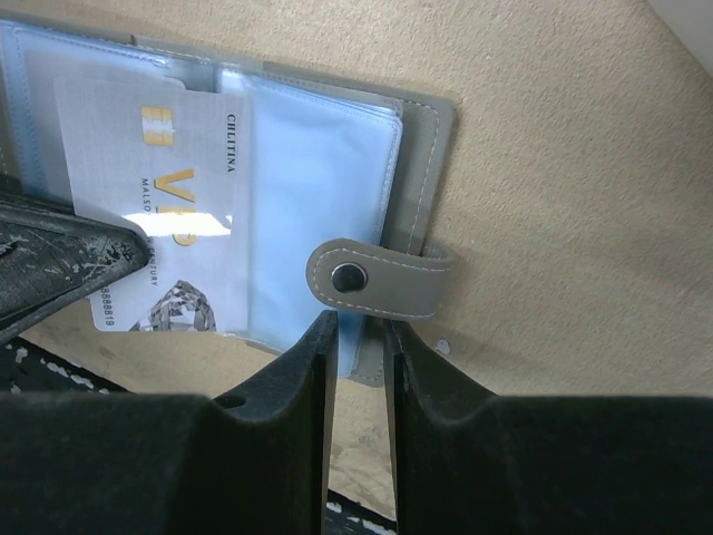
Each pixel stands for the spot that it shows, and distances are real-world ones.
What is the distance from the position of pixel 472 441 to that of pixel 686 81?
11.1cm

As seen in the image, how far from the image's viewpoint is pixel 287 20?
12.6 cm

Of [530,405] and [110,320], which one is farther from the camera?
[110,320]

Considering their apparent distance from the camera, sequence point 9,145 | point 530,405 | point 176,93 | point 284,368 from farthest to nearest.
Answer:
point 9,145
point 176,93
point 284,368
point 530,405

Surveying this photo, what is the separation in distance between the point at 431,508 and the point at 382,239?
92 mm

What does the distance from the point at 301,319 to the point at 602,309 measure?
0.10m

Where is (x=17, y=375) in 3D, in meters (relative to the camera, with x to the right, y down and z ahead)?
(-0.188, 0.055, 0.235)

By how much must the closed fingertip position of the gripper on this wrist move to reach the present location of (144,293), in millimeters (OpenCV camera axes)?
(-77, -9, 4)

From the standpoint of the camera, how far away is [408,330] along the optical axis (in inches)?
4.83

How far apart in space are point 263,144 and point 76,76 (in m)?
0.06

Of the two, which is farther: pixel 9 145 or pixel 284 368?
pixel 9 145

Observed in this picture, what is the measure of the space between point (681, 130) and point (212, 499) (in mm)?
129

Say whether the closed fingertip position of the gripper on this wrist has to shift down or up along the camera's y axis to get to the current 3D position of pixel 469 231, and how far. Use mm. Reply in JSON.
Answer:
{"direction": "up", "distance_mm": 29}

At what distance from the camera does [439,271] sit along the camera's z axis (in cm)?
12.3

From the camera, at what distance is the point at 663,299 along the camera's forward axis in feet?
0.41

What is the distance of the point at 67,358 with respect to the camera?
0.729 ft

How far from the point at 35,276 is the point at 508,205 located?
14.4 cm

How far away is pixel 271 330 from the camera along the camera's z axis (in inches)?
6.45

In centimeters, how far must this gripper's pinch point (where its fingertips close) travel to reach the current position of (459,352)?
3.7

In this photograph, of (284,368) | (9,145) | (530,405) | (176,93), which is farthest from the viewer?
(9,145)

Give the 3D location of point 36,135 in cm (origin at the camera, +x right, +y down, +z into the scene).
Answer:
(-11.1, -4.7, 14.7)

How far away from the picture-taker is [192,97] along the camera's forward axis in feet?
0.43

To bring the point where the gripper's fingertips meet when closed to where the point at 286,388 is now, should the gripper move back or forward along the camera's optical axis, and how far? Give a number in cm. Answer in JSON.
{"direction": "back", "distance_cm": 6.6}

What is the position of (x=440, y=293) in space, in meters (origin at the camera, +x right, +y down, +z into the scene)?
(0.022, 0.006, 0.128)

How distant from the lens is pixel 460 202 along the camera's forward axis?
132 mm

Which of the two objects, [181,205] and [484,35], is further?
[181,205]

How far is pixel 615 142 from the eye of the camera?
11.4cm
